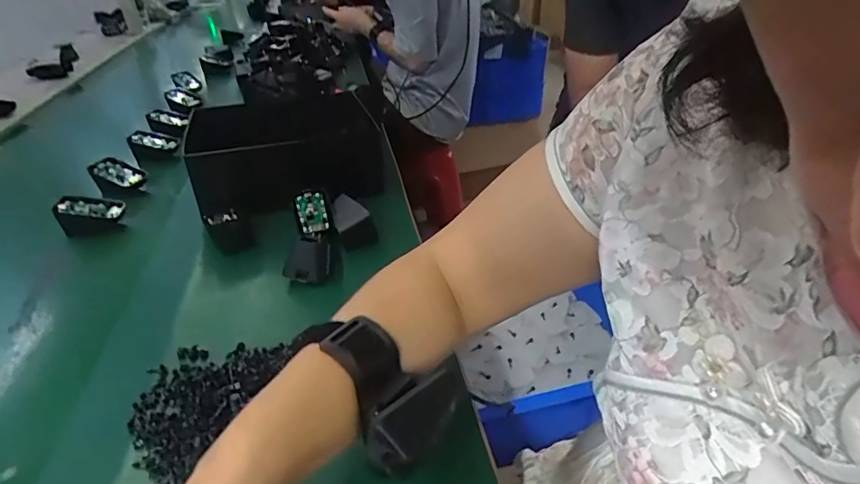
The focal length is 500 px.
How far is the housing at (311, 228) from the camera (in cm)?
55.5
